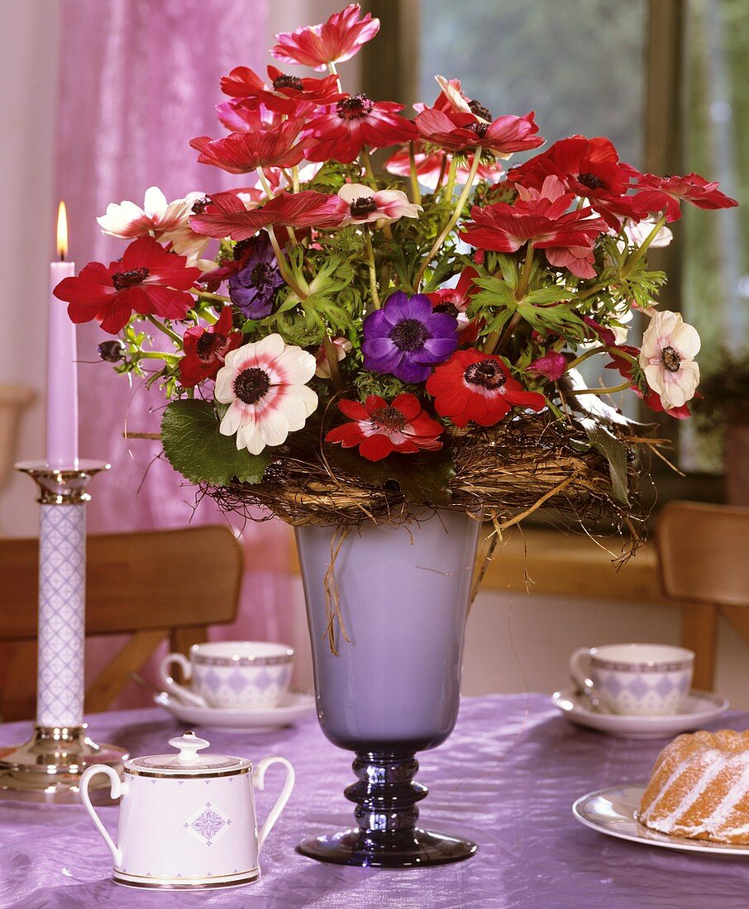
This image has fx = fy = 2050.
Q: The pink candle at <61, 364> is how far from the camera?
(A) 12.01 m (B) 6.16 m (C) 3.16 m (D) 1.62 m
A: (D) 1.62 m
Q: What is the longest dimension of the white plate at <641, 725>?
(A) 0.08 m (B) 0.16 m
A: (B) 0.16 m
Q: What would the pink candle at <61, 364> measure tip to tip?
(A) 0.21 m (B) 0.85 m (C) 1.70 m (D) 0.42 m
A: (A) 0.21 m
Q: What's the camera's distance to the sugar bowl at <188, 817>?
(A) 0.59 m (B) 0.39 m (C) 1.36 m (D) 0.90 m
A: (C) 1.36 m
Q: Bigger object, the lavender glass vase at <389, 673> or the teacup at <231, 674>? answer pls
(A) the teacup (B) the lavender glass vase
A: (B) the lavender glass vase
